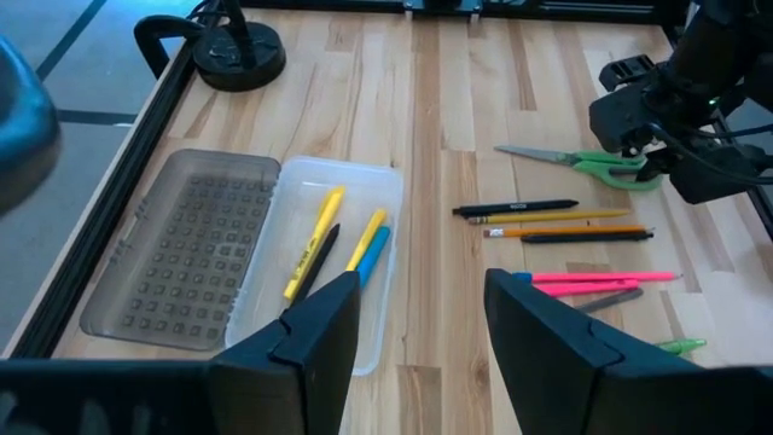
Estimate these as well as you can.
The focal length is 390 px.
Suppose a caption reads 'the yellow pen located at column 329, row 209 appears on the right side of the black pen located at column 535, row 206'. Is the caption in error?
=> yes
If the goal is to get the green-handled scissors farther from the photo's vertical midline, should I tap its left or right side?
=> left
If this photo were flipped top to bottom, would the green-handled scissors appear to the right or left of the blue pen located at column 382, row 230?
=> right
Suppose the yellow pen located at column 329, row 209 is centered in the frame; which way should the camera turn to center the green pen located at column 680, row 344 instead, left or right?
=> right
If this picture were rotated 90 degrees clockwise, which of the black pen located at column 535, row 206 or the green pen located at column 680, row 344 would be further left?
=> the green pen
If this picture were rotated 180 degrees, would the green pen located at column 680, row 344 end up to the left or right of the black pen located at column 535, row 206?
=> left
